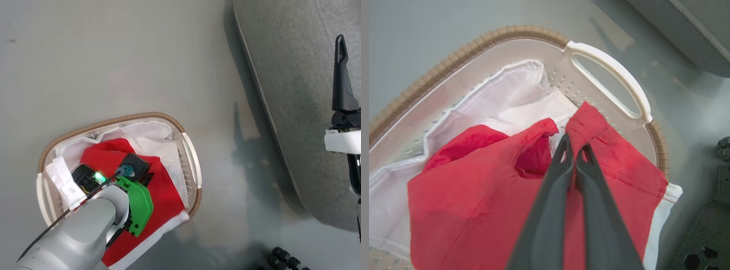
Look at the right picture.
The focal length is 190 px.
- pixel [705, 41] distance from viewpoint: 26.5 cm
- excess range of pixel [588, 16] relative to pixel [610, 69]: 18.9 cm
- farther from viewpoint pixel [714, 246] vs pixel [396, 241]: pixel [714, 246]
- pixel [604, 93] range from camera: 19.4 cm
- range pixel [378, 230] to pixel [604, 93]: 25.7 cm
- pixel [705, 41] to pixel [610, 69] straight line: 24.2 cm
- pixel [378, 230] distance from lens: 17.7 cm
